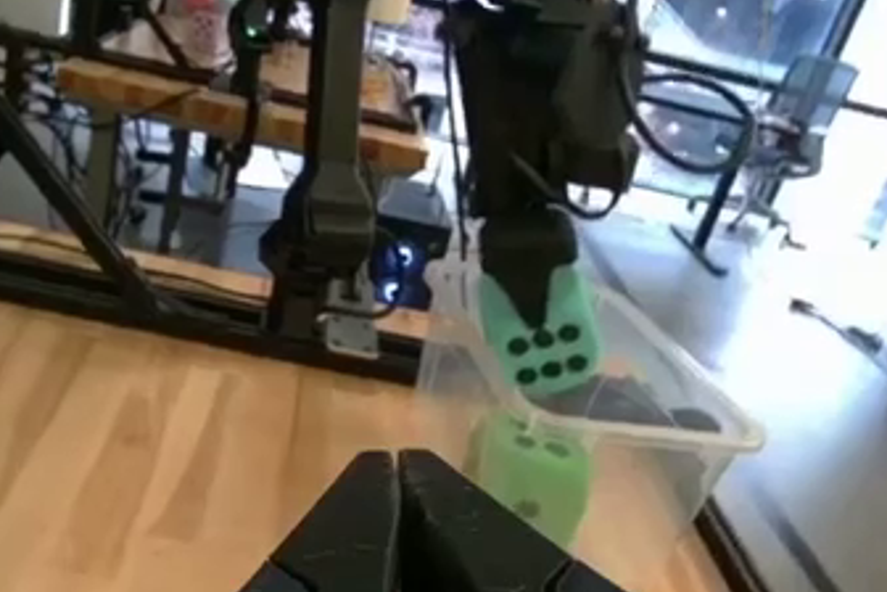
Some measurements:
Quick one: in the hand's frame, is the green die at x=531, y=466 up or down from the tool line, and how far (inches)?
8.1 down

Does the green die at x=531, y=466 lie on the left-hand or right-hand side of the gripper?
right

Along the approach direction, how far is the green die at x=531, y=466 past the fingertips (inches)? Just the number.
15.1

